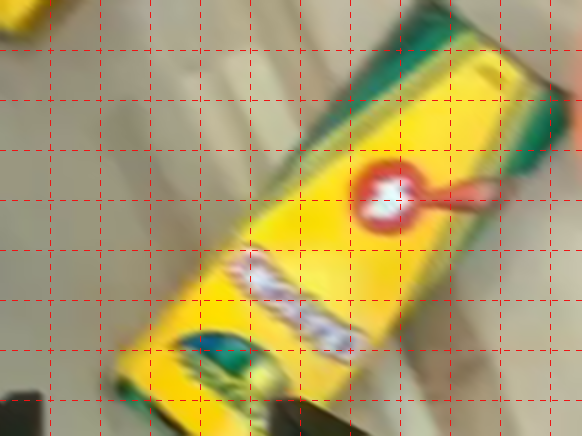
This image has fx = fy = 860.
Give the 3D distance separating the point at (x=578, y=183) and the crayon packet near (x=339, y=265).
~5 centimetres
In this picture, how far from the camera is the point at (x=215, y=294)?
~18 centimetres
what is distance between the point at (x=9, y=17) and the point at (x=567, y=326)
~13 centimetres
